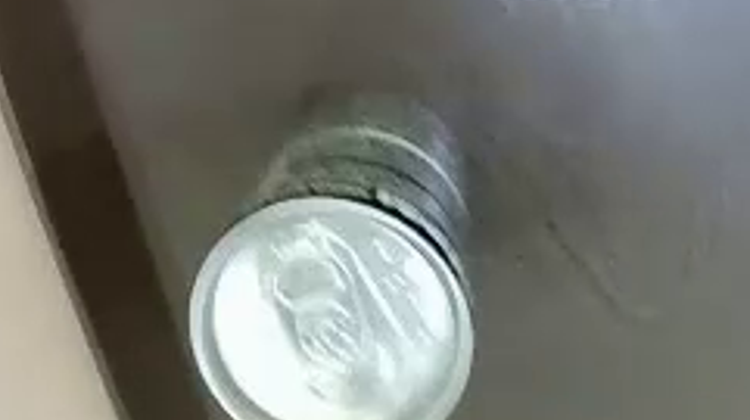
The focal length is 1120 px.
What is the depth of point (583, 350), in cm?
34.0
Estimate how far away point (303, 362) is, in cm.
21.2
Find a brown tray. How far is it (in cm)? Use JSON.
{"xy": [726, 42], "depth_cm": 30.2}
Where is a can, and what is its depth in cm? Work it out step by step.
Location: (331, 312)
Edges: (197, 281), (462, 281)
Size in the image = 462 - 197 = 265 px
Actual size ≈ 4.9 cm
Distance from the camera = focal length * actual size / size in the image = 1120 * 4.9 / 265 = 20.7 cm
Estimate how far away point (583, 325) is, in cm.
33.6
